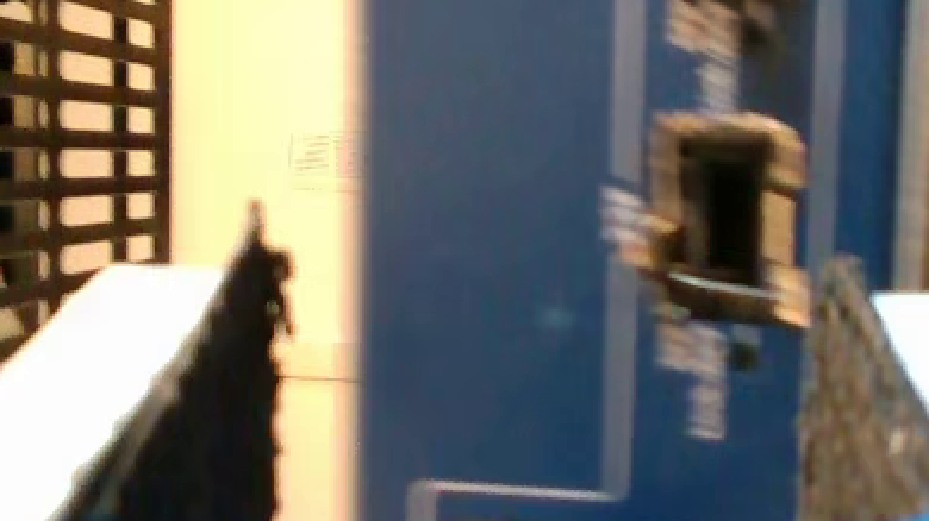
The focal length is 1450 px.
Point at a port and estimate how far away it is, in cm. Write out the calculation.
Location: (730, 174)
Endpoints: (726, 115), (726, 317)
Size in the image = 317 - 115 = 202 px
True size ~ 1.8 cm
Depth = focal length * true size / size in the image = 1450 * 1.8 / 202 = 12.9 cm
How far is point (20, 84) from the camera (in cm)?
46.1
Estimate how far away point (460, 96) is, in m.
0.126
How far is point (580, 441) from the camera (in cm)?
12.8
